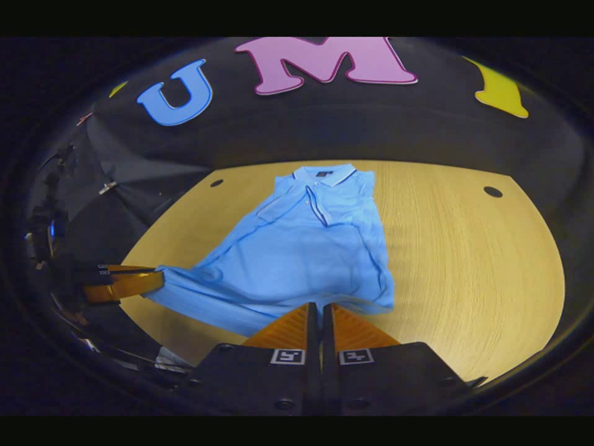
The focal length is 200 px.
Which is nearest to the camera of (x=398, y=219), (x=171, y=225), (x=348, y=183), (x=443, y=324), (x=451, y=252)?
(x=443, y=324)

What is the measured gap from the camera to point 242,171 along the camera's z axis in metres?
0.753

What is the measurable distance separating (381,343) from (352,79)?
48.7 cm

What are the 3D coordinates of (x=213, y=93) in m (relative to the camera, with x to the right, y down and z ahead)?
(-0.254, -0.417, 0.415)

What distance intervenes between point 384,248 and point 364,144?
1.174 ft

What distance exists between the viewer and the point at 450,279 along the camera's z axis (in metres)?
0.237

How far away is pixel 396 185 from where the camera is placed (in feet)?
1.432

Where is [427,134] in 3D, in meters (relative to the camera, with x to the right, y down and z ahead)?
(0.330, -0.268, 0.385)

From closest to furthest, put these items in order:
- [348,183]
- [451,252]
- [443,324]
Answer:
[443,324]
[451,252]
[348,183]

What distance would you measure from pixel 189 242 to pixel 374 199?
53.6cm

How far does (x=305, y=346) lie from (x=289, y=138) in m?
0.595

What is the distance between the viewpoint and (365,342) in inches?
2.99

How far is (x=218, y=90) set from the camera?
404mm

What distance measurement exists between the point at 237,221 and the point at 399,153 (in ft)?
1.690

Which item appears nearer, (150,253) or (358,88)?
(358,88)

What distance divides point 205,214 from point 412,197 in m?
0.624

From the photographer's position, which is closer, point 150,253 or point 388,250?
point 388,250

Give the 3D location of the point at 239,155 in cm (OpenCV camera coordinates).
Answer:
(-21.9, -28.3, 67.4)

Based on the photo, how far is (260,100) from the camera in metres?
0.421

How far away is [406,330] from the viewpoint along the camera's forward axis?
0.673 feet

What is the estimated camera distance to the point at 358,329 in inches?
3.58

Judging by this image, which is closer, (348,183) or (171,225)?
(348,183)

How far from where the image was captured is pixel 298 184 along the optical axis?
525 mm
